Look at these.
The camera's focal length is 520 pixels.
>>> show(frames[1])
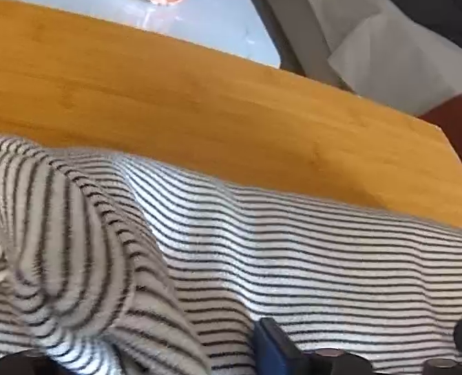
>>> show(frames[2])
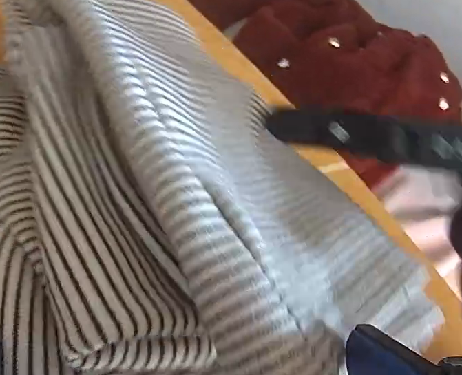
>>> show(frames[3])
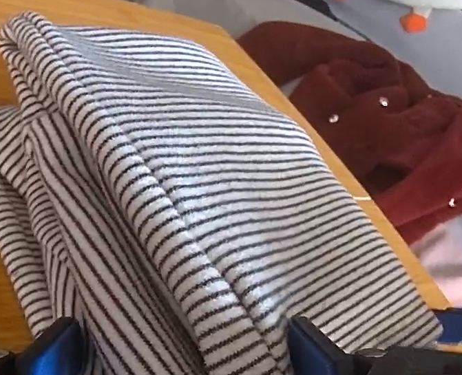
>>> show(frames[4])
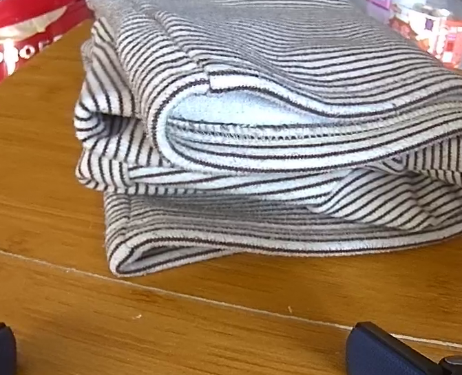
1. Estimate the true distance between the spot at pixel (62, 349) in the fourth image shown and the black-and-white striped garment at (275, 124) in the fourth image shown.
98 mm
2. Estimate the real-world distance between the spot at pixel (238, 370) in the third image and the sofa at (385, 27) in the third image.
1589 mm
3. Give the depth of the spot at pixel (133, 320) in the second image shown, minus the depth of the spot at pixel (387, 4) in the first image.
-1141 mm
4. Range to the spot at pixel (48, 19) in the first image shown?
319 mm
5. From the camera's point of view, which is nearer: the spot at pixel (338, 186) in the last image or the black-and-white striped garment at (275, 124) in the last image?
The black-and-white striped garment at (275, 124) in the last image
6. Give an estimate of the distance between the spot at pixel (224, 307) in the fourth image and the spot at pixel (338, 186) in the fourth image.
61 mm
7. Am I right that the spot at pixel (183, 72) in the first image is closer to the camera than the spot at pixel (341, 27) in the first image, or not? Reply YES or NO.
YES
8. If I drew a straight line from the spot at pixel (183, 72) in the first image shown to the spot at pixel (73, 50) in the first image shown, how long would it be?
77 mm
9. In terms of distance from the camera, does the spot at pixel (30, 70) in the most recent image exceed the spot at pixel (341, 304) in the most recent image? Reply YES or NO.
YES
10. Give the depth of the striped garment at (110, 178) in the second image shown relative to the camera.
150 mm
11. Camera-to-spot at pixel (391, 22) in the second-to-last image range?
1523 mm
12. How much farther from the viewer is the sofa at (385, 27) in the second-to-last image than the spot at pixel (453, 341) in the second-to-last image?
1280 mm
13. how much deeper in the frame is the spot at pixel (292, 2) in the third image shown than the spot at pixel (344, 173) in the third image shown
898 mm
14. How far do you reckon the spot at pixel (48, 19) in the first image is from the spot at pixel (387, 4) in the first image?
1156 mm
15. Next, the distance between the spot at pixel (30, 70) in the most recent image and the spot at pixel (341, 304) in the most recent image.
256 mm
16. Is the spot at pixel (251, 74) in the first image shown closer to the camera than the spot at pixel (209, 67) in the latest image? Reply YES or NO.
NO
